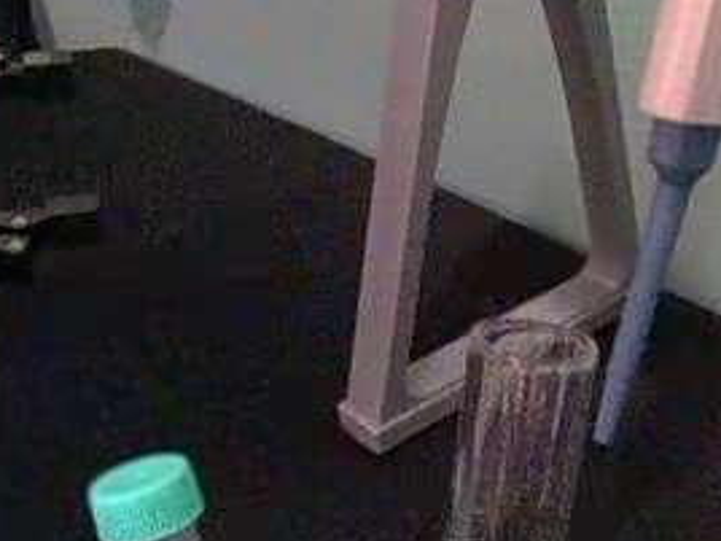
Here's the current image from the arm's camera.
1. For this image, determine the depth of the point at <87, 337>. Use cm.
50.3 centimetres.
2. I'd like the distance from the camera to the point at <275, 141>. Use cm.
69.1 centimetres.
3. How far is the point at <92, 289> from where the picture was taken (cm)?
54.1 centimetres.
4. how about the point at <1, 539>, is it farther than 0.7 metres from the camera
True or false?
False.
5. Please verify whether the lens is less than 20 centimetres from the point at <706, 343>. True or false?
False.
